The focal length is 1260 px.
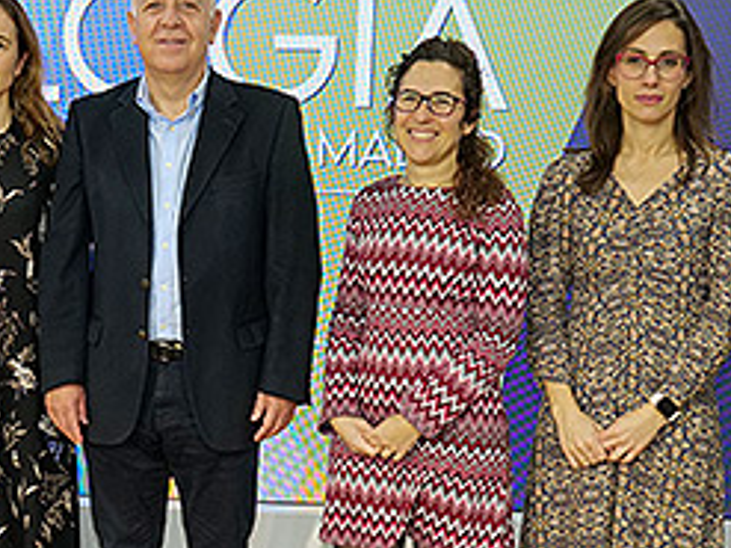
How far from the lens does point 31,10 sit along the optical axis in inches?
146

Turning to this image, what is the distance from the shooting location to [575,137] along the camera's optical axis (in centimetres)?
384

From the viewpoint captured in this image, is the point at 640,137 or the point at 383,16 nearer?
the point at 640,137

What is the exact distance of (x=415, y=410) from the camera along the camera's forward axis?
282cm

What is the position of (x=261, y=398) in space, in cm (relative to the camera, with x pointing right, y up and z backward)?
(-24, -28, -284)

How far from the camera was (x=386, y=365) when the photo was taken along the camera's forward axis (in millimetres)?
2857

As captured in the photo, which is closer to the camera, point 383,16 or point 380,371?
point 380,371

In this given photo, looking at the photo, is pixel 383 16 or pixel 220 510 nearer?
pixel 220 510

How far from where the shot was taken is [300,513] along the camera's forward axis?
374 centimetres

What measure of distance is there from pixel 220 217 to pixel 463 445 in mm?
744

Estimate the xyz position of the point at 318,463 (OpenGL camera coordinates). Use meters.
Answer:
(-0.15, -0.58, -3.81)

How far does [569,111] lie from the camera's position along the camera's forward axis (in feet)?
12.6

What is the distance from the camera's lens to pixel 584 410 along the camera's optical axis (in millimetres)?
2828

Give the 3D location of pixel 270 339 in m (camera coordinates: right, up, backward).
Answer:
(-0.21, -0.15, -2.83)

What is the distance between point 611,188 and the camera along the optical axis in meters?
2.83

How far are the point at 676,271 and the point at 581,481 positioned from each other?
0.50m

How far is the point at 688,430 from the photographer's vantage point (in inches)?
110

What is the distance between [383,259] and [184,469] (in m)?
0.67

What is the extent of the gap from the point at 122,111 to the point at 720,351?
141cm

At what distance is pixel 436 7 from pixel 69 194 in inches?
56.5

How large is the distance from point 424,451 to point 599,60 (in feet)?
3.09
